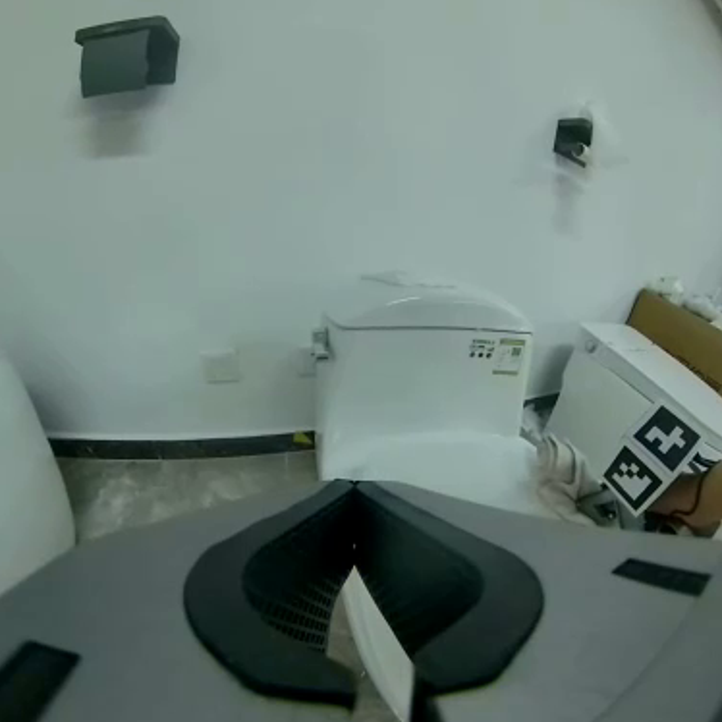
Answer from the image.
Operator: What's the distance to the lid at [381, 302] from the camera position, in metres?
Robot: The lid at [381, 302] sits about 0.446 metres away.
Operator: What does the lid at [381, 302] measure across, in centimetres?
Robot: It's about 8.2 centimetres across.
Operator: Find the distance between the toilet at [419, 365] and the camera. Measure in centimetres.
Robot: Depth: 48.4 centimetres.
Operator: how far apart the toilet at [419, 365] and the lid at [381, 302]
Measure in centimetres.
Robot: Approximately 13.1 centimetres.
